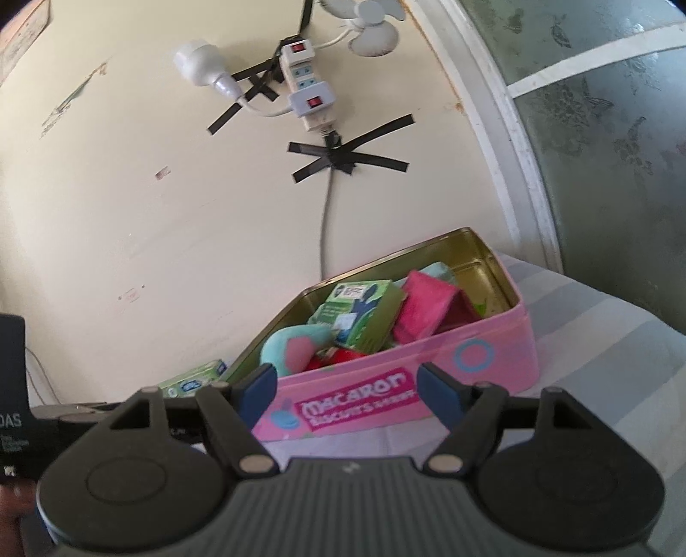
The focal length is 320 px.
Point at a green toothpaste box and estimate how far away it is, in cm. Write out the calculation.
Pixel: (360, 310)
Edge pixels: (341, 346), (374, 280)
Apparent size = √((374 - 341)² + (346 - 280)²) = 74 px
Physical size ≈ 8.0 cm
Distance = focal length · physical size / apparent size = 320 · 8.0 / 74 = 34.6 cm
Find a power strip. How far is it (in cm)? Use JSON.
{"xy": [311, 97], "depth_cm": 41.9}
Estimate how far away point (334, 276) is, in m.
0.538
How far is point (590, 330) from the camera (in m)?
0.225
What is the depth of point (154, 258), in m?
0.542
